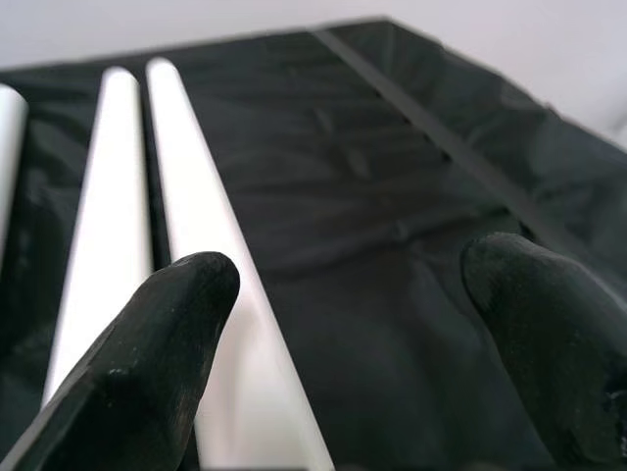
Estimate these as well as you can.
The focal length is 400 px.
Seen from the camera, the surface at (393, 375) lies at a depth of 13.8 cm.
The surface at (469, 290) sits 9.5 cm from the camera.
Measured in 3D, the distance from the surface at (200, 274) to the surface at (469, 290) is 6.2 cm.
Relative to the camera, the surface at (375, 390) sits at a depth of 13.5 cm.
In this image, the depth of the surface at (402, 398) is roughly 13.1 cm.
